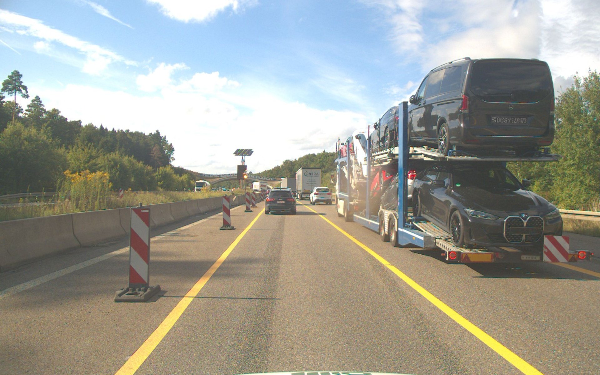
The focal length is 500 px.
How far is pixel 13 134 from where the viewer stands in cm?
5144

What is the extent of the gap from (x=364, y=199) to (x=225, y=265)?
12.5 m

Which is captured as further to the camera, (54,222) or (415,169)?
(415,169)

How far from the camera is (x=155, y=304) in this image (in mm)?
7016

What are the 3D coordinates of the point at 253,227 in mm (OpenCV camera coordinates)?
(-2029, 1604, 19985)

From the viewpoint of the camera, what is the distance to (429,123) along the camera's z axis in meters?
11.6

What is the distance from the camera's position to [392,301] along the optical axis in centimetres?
689

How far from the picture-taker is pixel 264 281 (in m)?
8.26

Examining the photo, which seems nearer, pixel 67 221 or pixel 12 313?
pixel 12 313

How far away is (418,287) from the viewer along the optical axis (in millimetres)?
7944

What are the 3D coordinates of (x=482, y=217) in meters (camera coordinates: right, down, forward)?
(3.10, 0.55, 8.79)

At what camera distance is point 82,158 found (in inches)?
2734

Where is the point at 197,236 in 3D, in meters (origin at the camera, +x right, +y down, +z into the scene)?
(-3.45, 1.58, 16.18)

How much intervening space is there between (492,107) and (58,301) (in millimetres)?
7501

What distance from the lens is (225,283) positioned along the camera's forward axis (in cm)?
813

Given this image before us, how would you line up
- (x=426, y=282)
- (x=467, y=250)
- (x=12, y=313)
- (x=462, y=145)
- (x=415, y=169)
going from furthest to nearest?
(x=415, y=169) > (x=462, y=145) > (x=467, y=250) > (x=426, y=282) > (x=12, y=313)

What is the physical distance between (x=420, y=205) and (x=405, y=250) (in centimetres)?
111

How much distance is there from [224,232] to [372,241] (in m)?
5.74

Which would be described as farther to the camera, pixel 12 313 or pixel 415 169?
pixel 415 169

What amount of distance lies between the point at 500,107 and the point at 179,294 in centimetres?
618

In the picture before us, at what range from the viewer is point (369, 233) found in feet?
56.4

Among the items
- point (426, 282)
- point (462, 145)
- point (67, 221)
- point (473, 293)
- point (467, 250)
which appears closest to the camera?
point (473, 293)

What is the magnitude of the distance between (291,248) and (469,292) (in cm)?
606
